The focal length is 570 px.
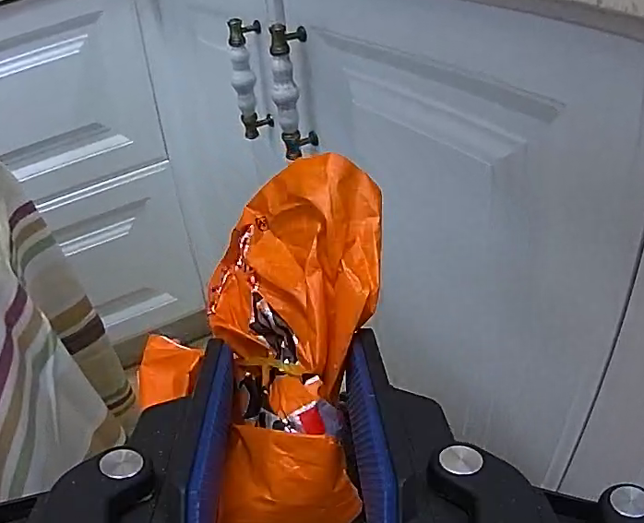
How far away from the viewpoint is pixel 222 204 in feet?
2.664

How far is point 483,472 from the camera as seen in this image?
7.6 cm

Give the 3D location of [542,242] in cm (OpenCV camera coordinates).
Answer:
(11.9, -0.9, 29.2)

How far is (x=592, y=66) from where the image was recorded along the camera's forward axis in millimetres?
217

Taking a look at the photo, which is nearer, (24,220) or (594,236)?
(594,236)

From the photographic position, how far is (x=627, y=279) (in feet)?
0.809

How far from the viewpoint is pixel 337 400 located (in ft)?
0.372

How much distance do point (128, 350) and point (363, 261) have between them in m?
0.987

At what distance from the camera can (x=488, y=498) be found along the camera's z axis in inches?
2.79

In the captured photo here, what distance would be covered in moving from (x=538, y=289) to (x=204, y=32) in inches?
19.34

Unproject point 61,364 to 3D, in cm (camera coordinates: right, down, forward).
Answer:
(-18.1, 7.5, 36.3)

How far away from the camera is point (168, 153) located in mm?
875

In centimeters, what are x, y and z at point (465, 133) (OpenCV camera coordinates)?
(8.3, -7.2, 31.2)

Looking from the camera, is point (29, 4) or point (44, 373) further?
point (29, 4)

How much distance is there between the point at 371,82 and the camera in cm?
37.3

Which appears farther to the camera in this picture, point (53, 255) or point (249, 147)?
point (249, 147)

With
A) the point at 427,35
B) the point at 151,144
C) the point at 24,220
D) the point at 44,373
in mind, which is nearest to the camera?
the point at 427,35

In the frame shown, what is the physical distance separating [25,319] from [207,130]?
0.470 meters

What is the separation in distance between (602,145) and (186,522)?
233mm

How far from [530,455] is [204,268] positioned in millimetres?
753

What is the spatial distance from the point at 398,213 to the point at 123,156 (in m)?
0.574

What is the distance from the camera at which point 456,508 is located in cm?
7.4

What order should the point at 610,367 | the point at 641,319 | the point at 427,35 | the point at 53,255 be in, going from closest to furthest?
the point at 641,319
the point at 610,367
the point at 427,35
the point at 53,255
